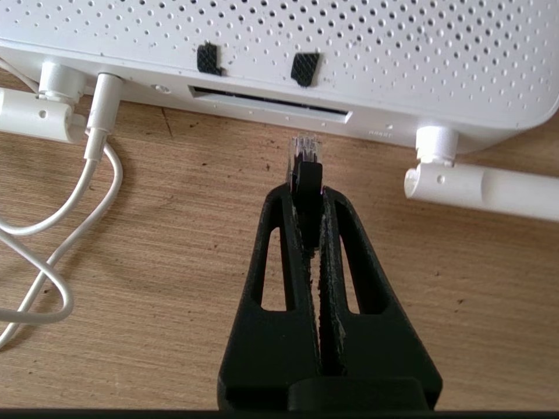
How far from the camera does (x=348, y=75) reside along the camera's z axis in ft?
0.38

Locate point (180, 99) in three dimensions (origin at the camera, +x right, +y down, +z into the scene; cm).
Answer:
(-3.6, -4.0, 13.8)

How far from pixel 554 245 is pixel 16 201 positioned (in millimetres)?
209

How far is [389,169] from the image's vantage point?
0.15 meters

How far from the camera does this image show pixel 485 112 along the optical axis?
11.8 centimetres

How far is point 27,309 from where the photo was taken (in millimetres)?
137

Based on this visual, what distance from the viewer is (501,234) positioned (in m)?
0.15

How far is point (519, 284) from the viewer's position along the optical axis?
0.15 meters

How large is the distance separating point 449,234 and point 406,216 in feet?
0.06

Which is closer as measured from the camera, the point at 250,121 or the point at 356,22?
the point at 356,22

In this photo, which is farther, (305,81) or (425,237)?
(425,237)

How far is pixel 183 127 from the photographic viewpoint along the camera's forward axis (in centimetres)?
14.8

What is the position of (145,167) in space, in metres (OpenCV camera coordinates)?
(-0.052, -0.016, 0.146)

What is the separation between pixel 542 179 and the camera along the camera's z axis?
0.13 metres

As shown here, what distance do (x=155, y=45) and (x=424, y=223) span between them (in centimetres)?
11.4

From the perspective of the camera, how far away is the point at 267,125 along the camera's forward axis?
0.15m

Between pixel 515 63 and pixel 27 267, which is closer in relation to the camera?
pixel 515 63

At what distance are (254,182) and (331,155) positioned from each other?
0.03 metres

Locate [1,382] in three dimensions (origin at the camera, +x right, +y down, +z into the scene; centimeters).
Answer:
(-10.2, 6.4, 13.6)

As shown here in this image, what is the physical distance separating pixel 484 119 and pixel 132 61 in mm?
110

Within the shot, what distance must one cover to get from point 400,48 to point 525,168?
0.257ft
